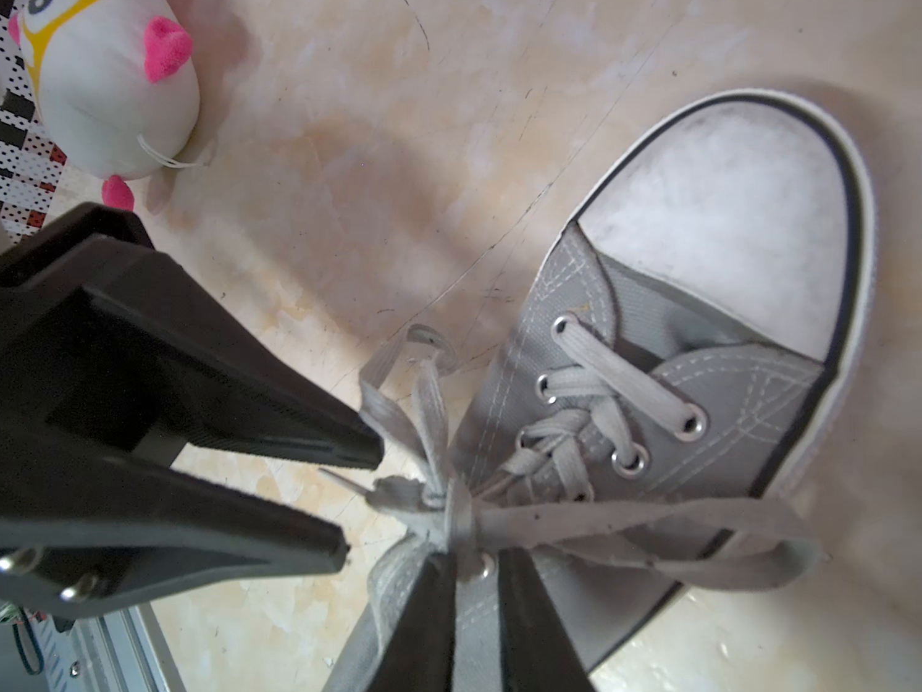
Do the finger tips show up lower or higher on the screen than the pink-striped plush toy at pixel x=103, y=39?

lower

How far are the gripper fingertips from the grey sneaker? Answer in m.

approximately 0.060 m

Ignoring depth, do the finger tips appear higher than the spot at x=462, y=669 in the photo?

yes

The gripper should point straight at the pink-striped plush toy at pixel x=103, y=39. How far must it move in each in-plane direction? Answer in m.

0.223 m to the left, then 0.130 m up

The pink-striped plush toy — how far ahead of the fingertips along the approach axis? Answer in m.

approximately 0.234 m

